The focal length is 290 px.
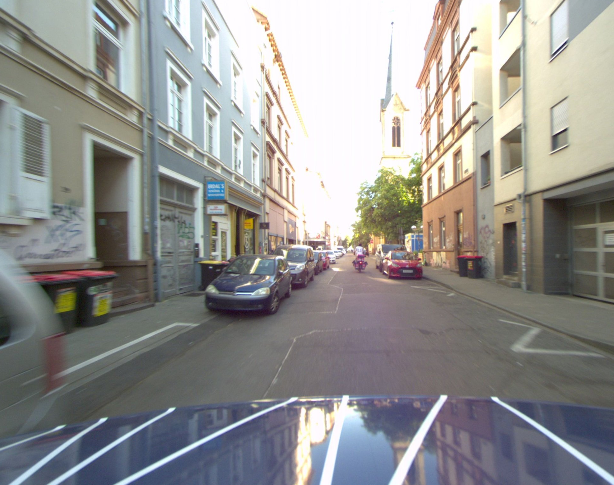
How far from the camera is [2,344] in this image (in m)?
1.80

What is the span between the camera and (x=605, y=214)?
26.2 ft

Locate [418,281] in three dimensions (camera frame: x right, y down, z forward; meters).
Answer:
(5.74, 1.99, 14.01)

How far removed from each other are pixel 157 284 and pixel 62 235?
268 centimetres

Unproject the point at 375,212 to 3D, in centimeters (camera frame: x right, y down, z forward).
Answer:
(835, -350, 3375)

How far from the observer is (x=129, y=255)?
810cm

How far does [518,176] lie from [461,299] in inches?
202

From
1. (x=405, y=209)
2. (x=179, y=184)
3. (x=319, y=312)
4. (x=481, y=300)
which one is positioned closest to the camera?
(x=319, y=312)

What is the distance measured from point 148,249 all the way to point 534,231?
11.9 metres

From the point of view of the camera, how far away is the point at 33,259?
5.86 meters

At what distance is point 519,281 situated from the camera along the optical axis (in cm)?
959

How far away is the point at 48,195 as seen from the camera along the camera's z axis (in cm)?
617

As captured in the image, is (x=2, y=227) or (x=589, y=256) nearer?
(x=2, y=227)

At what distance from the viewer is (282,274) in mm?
8719

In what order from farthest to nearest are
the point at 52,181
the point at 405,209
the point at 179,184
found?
the point at 405,209 > the point at 179,184 > the point at 52,181

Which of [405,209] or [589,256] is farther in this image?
[405,209]

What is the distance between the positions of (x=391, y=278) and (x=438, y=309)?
6793 mm

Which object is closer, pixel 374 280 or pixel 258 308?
pixel 258 308

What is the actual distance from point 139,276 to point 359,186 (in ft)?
105

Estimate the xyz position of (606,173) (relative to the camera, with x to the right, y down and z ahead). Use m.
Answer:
(7.24, -1.66, 6.09)

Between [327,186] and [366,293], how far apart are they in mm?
58649

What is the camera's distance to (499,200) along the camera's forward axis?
11068 millimetres

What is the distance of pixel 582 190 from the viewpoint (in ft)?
22.2
